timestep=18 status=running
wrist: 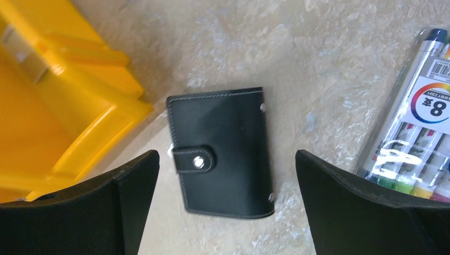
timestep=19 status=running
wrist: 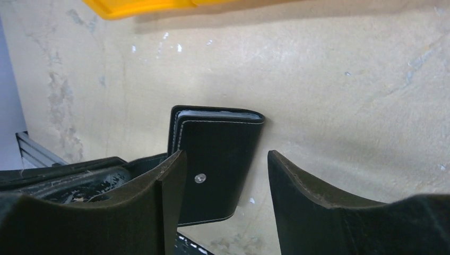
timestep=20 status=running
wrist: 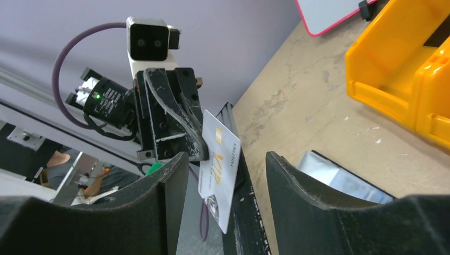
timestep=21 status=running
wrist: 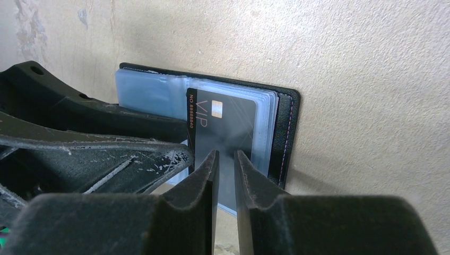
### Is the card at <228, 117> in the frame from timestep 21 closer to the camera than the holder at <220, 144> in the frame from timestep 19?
Yes.

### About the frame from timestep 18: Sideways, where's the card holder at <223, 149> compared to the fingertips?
Left: 0.003 metres.

